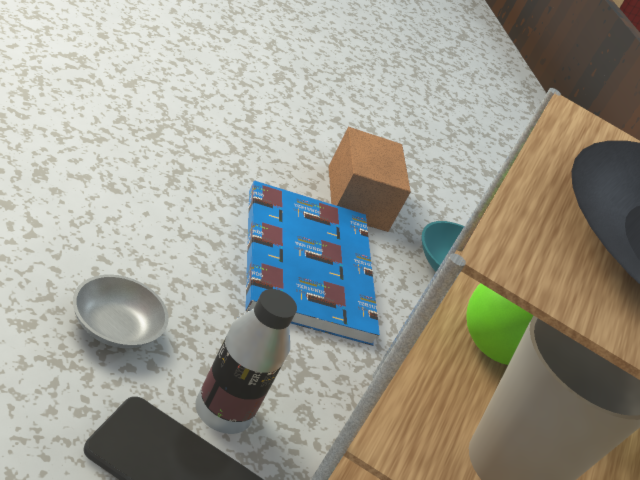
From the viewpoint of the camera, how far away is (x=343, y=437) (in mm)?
625

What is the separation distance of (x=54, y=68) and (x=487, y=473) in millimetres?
703

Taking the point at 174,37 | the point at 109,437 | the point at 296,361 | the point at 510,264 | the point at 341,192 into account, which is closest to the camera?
the point at 510,264

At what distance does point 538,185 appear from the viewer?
25.41 inches

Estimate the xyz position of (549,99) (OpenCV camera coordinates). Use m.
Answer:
(0.171, -0.105, 0.769)

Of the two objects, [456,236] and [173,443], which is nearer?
[173,443]

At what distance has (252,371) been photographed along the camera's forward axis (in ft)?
2.583

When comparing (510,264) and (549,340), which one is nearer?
(510,264)

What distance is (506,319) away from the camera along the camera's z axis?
72.3cm

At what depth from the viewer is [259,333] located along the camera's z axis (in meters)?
0.776

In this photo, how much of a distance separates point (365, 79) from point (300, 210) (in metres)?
0.383

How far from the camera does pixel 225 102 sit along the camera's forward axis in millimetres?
1216

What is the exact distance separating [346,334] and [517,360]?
364mm

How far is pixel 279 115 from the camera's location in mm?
1242

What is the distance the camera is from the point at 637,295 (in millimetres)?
590

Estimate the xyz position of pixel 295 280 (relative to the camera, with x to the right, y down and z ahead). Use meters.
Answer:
(-0.023, 0.039, 0.989)

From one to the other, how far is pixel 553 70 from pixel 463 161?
0.447 metres
